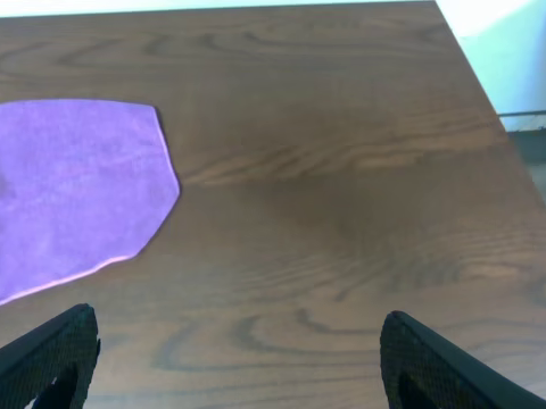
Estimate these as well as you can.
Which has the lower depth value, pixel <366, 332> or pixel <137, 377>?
pixel <137, 377>

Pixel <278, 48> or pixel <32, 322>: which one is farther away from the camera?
pixel <278, 48>

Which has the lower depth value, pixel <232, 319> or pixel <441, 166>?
pixel <232, 319>

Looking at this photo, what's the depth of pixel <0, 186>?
approx. 44.9 centimetres

